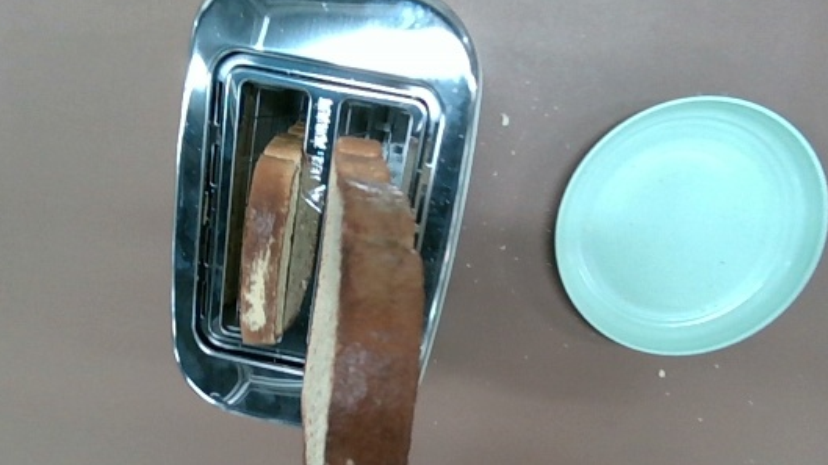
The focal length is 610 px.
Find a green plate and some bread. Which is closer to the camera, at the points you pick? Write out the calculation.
Green plate: pixel (694, 215), depth ≈ 47.2 cm
Bread: pixel (367, 326), depth ≈ 12.8 cm
Compare the depths: 12.8 < 47.2
Answer: bread
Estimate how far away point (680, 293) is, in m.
0.493
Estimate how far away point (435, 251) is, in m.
0.322
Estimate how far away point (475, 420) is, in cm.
55.6
